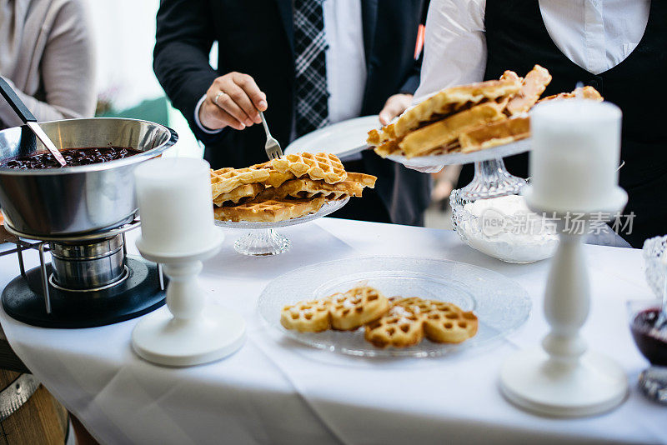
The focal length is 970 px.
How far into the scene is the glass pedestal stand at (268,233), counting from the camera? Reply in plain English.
From where the picture was taken, the glass pedestal stand at (268,233) is about 1290 millimeters away.

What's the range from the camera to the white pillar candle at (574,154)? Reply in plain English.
In this image, the depth of the white pillar candle at (574,154) is roughly 827 millimeters.

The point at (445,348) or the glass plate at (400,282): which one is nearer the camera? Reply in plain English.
Of the point at (445,348) and the glass plate at (400,282), the lower depth value goes to the point at (445,348).

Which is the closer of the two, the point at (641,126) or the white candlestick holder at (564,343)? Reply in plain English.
In the comparison between the point at (641,126) and the white candlestick holder at (564,343), the closer to the camera is the white candlestick holder at (564,343).

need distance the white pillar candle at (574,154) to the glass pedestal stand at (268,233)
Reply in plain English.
The distance separating the white pillar candle at (574,154) and the glass pedestal stand at (268,233) is roughly 551 millimeters.

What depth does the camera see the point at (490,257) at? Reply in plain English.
The point at (490,257) appears at a camera distance of 1227 millimeters.

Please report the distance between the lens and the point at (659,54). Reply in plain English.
The camera sees the point at (659,54) at a depth of 1365 millimeters.

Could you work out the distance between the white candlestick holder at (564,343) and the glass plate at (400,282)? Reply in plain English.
The white candlestick holder at (564,343) and the glass plate at (400,282) are 271 millimeters apart.

